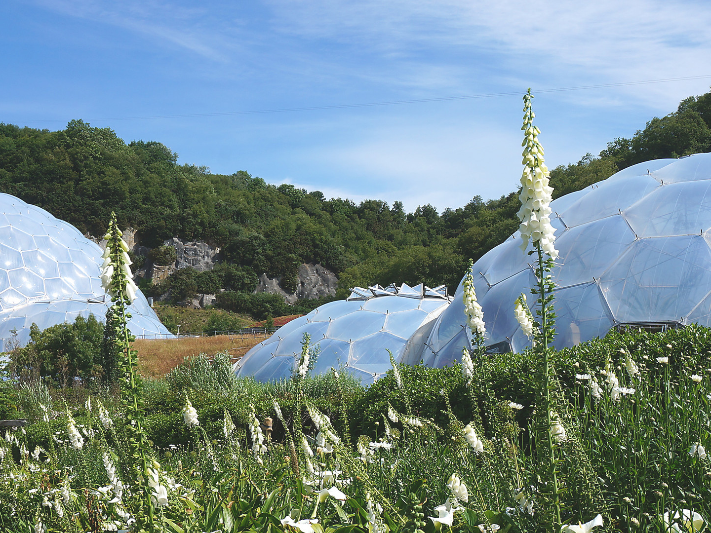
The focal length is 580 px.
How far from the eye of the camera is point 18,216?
3348cm

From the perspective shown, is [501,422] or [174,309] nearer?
[501,422]

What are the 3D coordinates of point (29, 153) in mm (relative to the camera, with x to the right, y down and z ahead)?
(-36473, -12679, 67227)

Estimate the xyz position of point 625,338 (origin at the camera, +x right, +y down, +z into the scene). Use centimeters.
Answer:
(333, 89, 700)

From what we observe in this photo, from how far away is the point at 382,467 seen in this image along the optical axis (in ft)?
14.1

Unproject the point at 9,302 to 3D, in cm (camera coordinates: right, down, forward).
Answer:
(-1645, 170, 2855)

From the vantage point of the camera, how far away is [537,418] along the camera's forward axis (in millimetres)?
2687

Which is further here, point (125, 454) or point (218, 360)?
point (218, 360)

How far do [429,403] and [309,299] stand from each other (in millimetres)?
61851

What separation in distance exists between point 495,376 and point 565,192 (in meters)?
34.0

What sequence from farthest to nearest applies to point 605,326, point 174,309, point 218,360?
point 174,309 > point 218,360 > point 605,326

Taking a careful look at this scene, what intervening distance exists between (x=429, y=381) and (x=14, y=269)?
2857 centimetres

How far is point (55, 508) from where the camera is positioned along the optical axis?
14.8 feet

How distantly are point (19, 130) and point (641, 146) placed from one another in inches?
2729

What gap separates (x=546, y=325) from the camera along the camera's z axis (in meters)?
2.57

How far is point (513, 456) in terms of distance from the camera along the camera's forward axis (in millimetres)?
3572

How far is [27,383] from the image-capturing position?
17036mm

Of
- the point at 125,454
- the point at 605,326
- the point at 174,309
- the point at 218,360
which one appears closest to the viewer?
the point at 125,454

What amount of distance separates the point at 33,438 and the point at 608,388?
29.9 ft

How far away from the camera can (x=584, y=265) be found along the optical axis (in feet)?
34.3

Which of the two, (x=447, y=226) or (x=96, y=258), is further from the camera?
(x=447, y=226)

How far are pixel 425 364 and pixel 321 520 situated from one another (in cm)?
878

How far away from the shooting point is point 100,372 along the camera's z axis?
19760mm
